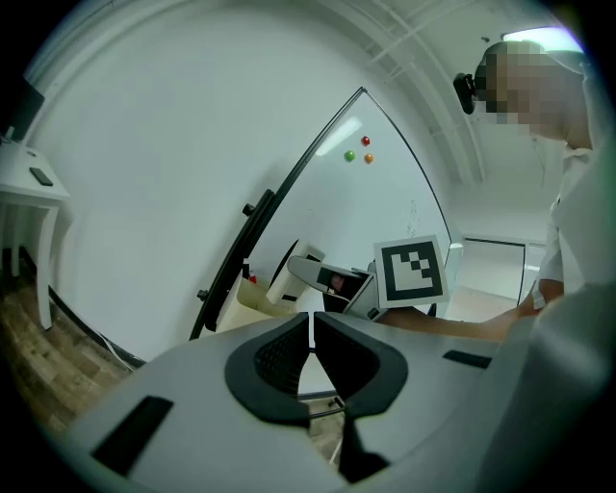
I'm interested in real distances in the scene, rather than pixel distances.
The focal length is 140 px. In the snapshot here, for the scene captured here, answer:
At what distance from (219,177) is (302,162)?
463 millimetres

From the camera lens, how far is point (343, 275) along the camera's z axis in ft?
0.518

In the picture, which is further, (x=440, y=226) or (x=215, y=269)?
(x=440, y=226)

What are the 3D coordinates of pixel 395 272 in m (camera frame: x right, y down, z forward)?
(0.077, 0.028, 0.121)

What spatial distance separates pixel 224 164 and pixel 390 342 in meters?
0.774

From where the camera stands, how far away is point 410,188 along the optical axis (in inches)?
21.15

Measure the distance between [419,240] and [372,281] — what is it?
0.202ft

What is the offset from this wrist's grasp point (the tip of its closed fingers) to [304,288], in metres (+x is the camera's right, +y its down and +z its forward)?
(-0.019, 0.025, 0.130)

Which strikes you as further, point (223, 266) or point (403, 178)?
point (403, 178)

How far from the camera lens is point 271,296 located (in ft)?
0.720

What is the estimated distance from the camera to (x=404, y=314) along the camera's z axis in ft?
0.397

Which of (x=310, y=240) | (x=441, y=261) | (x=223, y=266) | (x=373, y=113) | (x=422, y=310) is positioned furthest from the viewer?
(x=422, y=310)

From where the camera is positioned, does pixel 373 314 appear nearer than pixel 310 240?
Yes

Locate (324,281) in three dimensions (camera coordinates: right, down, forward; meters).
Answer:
(0.015, 0.045, 0.164)

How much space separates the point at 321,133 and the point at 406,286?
0.395m

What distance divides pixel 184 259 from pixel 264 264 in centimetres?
49.5

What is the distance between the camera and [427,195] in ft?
2.058

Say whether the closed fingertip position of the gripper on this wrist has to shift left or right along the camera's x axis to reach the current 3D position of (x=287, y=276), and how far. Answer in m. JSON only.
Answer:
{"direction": "left", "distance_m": 0.045}

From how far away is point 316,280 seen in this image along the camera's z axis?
170 millimetres

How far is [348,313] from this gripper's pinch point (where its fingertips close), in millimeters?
40

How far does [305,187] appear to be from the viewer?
1.080ft

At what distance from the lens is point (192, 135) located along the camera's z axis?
468mm

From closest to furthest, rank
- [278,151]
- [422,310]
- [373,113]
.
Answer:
[373,113] < [278,151] < [422,310]

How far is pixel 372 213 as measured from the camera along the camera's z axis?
43.4cm

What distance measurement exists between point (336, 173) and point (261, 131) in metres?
0.556

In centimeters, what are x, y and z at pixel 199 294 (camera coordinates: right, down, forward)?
(-23.1, 10.7, 24.9)

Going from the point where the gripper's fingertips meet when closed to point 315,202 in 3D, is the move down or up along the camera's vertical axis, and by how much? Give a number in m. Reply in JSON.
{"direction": "up", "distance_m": 0.149}
